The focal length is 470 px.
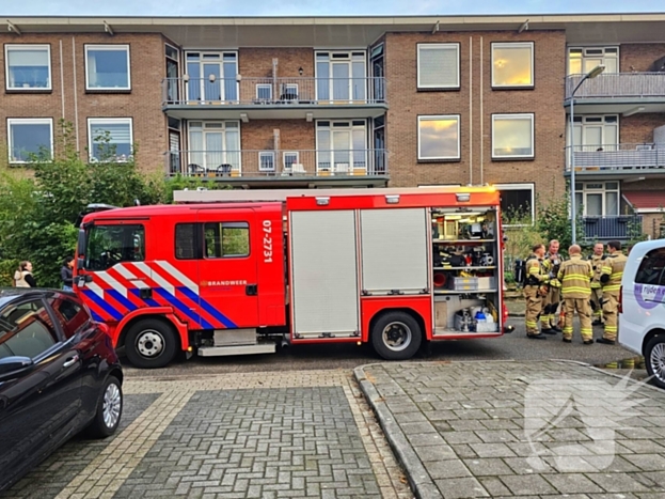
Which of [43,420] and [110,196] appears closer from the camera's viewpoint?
[43,420]

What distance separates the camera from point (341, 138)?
19.8m

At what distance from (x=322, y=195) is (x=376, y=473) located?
15.5ft

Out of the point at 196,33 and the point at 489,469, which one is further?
the point at 196,33

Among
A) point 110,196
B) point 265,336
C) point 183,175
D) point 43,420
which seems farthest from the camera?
point 183,175

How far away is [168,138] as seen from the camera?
1837 cm

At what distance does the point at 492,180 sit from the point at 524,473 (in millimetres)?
16819

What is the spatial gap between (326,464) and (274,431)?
88 cm

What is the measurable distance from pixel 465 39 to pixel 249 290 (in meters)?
16.0

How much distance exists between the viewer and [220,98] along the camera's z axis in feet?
62.4

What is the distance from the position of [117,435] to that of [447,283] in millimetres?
5355

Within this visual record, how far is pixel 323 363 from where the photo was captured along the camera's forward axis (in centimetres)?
775

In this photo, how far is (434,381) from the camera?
6.05m

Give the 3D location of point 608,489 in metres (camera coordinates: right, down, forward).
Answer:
(1.96, 1.70, 3.38)

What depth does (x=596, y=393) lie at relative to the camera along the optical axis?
551 cm

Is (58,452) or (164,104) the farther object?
(164,104)

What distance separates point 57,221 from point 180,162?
25.3 ft

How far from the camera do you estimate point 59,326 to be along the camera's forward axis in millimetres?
4132

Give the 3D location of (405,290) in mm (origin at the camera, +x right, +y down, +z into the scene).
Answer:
(1169, 656, 7611)

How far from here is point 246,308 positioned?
755 centimetres

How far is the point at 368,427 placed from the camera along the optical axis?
4819mm

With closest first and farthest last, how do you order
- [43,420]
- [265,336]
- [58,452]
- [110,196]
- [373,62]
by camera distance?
[43,420], [58,452], [265,336], [110,196], [373,62]

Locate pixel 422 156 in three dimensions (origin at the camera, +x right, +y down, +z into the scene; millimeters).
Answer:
(3567, -3708, 18808)
